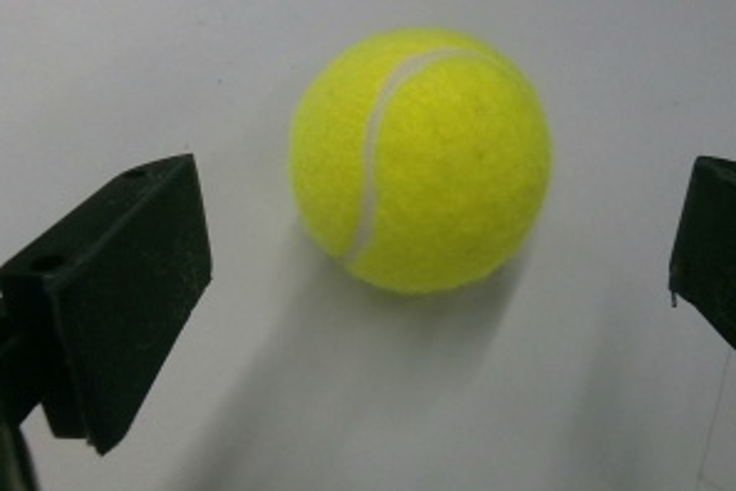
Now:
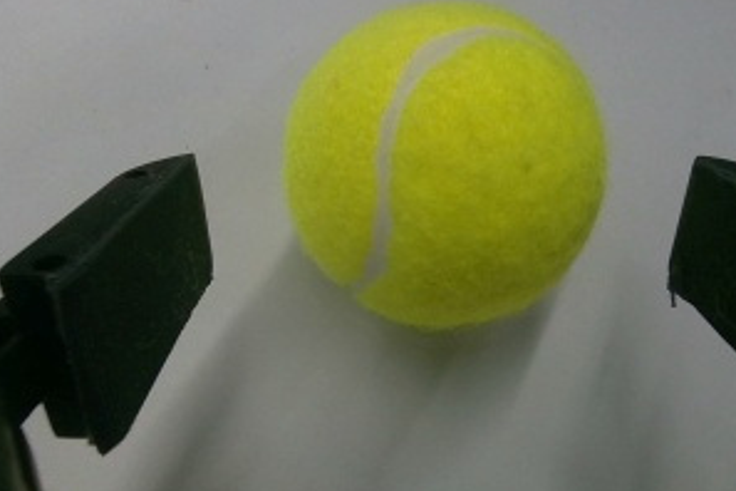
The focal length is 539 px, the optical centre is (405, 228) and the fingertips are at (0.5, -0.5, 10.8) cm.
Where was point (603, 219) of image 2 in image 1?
[550, 201]
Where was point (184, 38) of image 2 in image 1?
[199, 57]
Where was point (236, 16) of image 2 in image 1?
[245, 37]
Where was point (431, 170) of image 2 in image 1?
[405, 158]
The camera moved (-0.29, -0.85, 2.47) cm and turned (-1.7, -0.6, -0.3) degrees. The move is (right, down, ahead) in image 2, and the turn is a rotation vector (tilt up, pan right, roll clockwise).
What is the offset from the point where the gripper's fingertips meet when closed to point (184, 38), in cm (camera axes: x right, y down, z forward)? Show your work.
Same point in image 1: (199, 57)
Lens distortion: small
Without the rotation = (199, 57) rotated by (1.7, 0.6, 0.3) degrees = (204, 39)
Disparity in x = 204 − 184 = 20 px
Pixels from centre = 204 − 405 = -201 px
Depth = (focal length × move right − pixels from centre × move ahead) ÷ disparity = (539 × (-0.29) − (-201) × 2.47) ÷ 20 = (-156.31 − (-496.47)) ÷ 20 = 340.16 ÷ 20 = 17.0 cm
Right of the camera = (x − centre x) × depth ÷ focal length = (184 − 405) × 17.0 ÷ 539 = -7.0 cm
Down from the camera = (y − centre y) × depth ÷ focal length = (38 − 228) × 17.0 ÷ 539 = -6.0 cm
From the fingertips = (right, down, depth) − fingertips = (-7.0, -6.0, 17.0) − (0.5, -0.5, 10.8) = (-7.5, -5.5, 6.2) cm
Between the fingers? no
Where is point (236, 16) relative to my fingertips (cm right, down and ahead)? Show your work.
Same point in image 1: (245, 37)
Lens distortion: small
Without the rotation = (245, 37) rotated by (1.7, 0.6, 0.3) degrees = (250, 19)
Disparity in x = 250 − 236 = 14 px
Pixels from centre = 250 − 405 = -155 px
Depth = (focal length × move right − pixels from centre × move ahead) ÷ disparity = (539 × (-0.29) − (-155) × 2.47) ÷ 14 = (-156.31 − (-382.85)) ÷ 14 = 226.54 ÷ 14 = 16.2 cm
Right of the camera = (x − centre x) × depth ÷ focal length = (236 − 405) × 16.2 ÷ 539 = -5.1 cm
Down from the camera = (y − centre y) × depth ÷ focal length = (16 − 228) × 16.2 ÷ 539 = -6.4 cm
From the fingertips = (right, down, depth) − fingertips = (-5.1, -6.4, 16.2) − (0.5, -0.5, 10.8) = (-5.6, -5.9, 5.4) cm
Between the fingers? no
